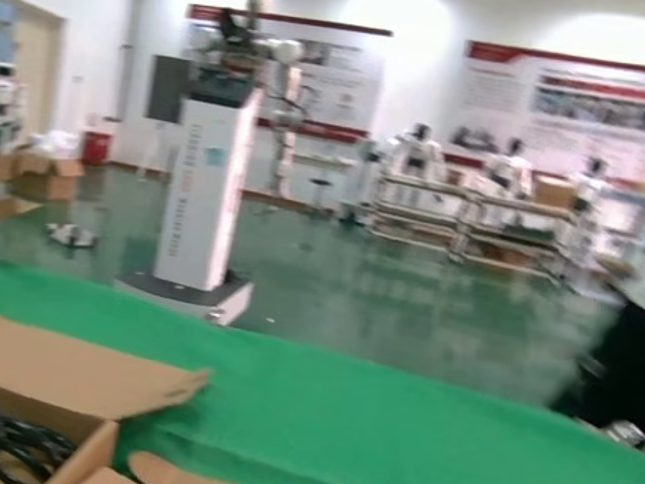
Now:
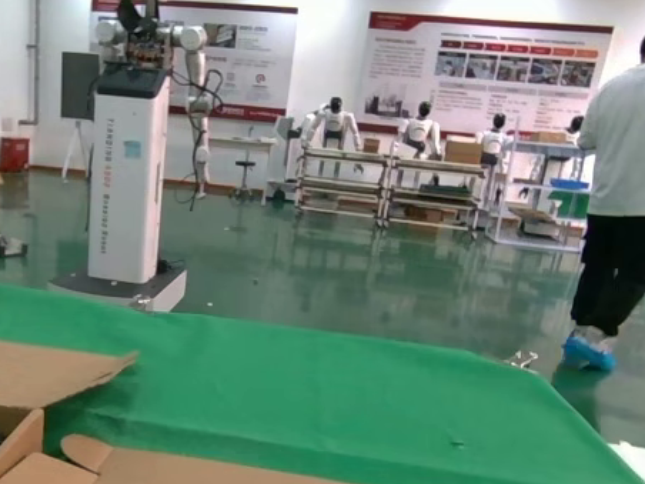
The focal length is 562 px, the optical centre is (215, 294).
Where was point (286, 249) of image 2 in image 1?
[351, 272]
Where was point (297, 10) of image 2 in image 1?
[392, 33]
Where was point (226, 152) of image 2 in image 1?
[301, 168]
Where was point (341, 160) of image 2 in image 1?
[421, 189]
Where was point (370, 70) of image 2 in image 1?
[462, 100]
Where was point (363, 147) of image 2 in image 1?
[445, 179]
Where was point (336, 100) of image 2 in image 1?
[422, 128]
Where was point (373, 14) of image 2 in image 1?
[472, 44]
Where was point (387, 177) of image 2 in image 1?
[466, 212]
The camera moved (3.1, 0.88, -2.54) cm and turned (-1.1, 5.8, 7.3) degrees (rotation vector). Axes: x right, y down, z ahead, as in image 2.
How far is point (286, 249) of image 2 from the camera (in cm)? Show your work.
In image 1: (351, 272)
Lens distortion: small
With the camera's turn undone = (351, 272) rotated by (1.1, -5.8, -7.3) degrees = (288, 248)
Parallax in x = 288 − 286 = 2 px, too small to triangulate
Depth ≈ 490.5 cm
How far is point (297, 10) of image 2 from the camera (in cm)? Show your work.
In image 1: (392, 33)
Lens distortion: small
With the camera's turn undone = (392, 33) rotated by (1.1, -5.8, -7.3) degrees = (298, 9)
Parallax in x = 298 − 297 = 1 px, too small to triangulate
Depth ≈ 651.3 cm
